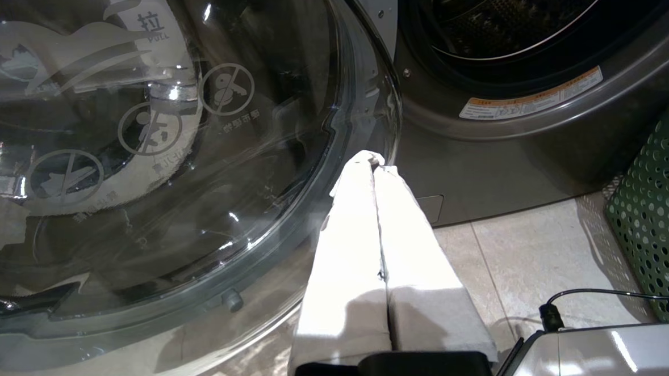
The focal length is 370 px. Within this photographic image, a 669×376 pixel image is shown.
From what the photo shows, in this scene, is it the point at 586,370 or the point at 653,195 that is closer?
the point at 586,370

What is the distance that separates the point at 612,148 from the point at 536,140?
0.691ft

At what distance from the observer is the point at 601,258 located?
808 mm

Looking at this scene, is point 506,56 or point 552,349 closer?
point 552,349

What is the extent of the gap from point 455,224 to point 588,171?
0.308 metres

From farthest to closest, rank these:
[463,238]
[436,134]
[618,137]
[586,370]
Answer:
[463,238] > [618,137] > [436,134] > [586,370]

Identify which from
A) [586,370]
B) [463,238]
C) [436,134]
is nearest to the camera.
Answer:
[586,370]

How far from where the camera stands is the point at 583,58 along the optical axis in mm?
621

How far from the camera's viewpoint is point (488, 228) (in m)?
0.885

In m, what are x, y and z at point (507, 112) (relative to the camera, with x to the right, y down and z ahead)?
(0.304, -0.133, 0.650)

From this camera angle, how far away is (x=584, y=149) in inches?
29.04

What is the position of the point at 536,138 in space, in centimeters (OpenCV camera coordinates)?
(37.2, -9.1, 68.1)

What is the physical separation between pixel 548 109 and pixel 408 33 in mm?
315

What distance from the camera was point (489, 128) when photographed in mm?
657

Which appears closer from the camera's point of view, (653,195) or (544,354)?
(544,354)

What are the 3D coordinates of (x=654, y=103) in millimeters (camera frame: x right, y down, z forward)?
(585, -155, 671)

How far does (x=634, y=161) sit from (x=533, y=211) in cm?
22.6

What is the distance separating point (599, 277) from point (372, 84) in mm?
713

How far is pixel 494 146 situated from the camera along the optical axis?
679 mm

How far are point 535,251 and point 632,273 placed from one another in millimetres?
191

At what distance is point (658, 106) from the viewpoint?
2.225 ft

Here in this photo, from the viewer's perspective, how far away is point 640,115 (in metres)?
0.690

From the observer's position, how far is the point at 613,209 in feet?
2.691
